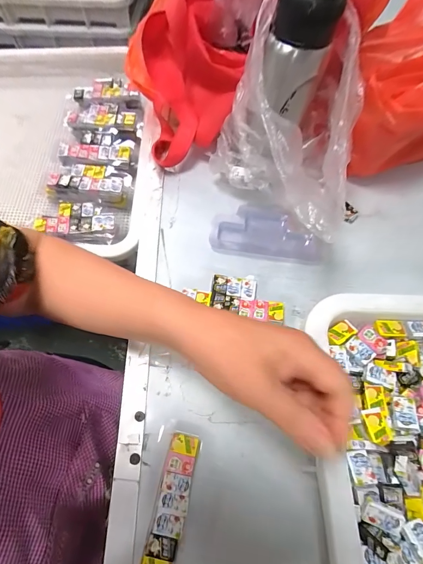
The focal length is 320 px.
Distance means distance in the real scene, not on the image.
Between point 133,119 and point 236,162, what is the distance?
27.0 centimetres

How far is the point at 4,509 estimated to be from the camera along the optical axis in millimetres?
236

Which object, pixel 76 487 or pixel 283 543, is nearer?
pixel 283 543

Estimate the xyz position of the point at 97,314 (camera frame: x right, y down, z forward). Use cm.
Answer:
(-10.4, 3.0, 28.2)

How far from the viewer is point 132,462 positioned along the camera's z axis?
0.930 feet

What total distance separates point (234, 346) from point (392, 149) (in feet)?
1.23

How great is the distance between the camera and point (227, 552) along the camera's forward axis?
25.5 cm

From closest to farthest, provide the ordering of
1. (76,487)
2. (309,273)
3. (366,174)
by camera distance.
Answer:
(76,487) < (309,273) < (366,174)

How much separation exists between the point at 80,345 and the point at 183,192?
0.33 meters

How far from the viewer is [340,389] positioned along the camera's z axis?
203 millimetres

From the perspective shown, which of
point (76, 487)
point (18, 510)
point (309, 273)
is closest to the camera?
point (18, 510)

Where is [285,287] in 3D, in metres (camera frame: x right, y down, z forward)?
(0.090, 0.010, 0.405)

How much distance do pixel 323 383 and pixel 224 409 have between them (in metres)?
0.14

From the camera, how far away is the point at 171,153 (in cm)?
45.8

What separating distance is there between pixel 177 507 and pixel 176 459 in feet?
0.13

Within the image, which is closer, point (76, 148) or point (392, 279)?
point (392, 279)

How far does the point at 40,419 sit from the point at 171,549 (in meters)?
0.17

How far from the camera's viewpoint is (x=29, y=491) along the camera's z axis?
0.26 m

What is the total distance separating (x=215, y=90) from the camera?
454 millimetres

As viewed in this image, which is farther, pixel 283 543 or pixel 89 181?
pixel 89 181

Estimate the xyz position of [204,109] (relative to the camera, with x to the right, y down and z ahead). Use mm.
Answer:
(-13, -231, 467)

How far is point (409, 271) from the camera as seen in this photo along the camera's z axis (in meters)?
0.42

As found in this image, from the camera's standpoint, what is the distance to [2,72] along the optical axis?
69.0 centimetres
